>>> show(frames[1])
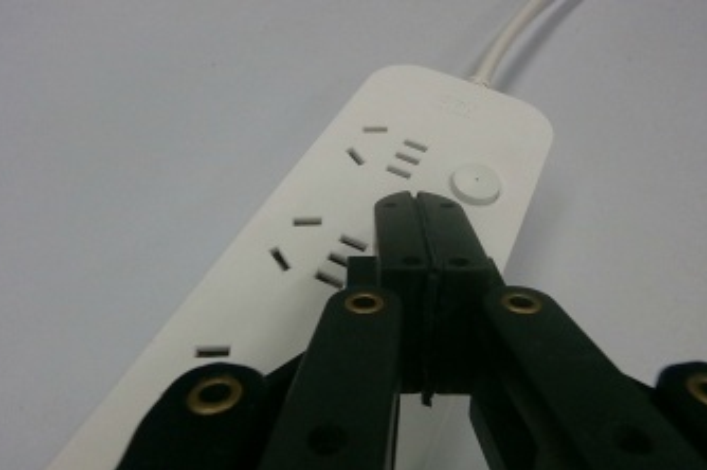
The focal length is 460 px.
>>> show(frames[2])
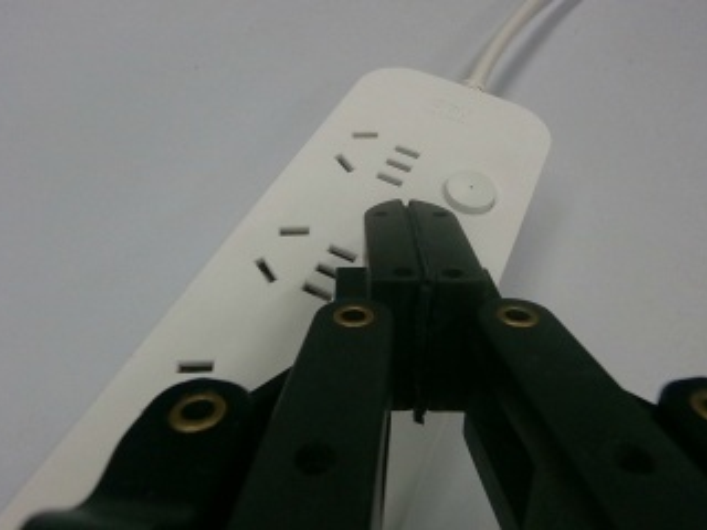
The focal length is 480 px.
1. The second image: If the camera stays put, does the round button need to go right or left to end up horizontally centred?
left
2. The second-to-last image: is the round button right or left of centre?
right
